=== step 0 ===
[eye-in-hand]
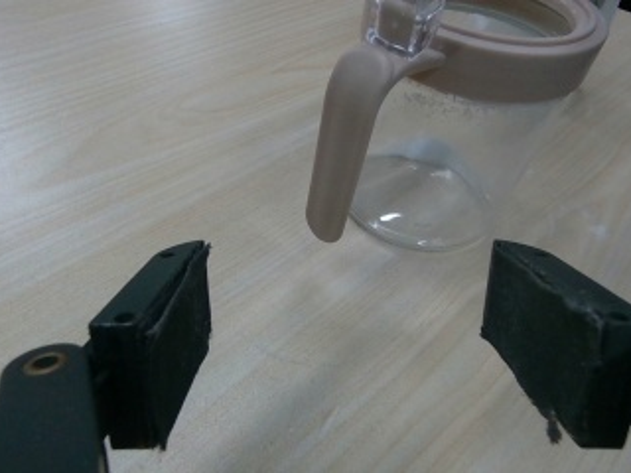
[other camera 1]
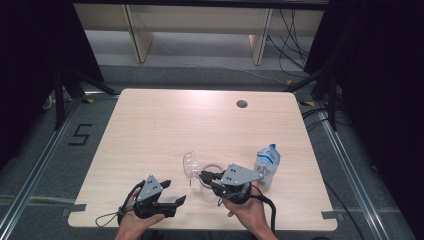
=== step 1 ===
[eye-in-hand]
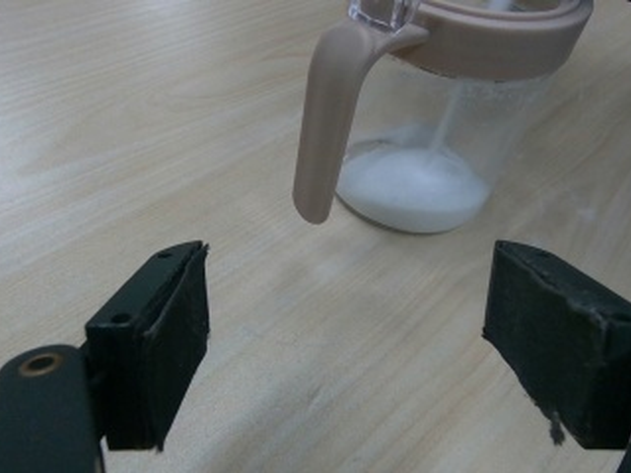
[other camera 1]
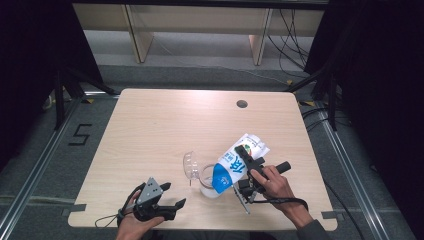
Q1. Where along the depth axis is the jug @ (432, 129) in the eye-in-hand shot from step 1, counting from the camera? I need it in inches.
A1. I'd say 6.1 inches.

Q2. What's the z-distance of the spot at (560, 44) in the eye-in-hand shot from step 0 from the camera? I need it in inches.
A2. Maybe 4.9 inches.

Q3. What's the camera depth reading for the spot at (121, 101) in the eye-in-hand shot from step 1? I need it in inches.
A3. The spot at (121, 101) in the eye-in-hand shot from step 1 sits about 9.2 inches away.

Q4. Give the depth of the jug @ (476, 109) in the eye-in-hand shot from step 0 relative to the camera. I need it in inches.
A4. Depth: 5.5 inches.

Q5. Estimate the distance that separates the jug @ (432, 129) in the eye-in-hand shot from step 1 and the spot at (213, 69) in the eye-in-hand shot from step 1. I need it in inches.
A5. Straight line: 6.5 inches.

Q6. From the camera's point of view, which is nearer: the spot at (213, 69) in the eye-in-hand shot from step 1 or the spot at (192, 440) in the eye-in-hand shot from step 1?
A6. The spot at (192, 440) in the eye-in-hand shot from step 1 is the nearer one.

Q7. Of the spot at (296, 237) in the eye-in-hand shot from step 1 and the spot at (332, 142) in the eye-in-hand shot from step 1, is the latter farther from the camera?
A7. no

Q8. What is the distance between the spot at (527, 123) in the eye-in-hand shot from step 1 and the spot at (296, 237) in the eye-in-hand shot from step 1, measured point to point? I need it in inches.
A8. 6.6 inches

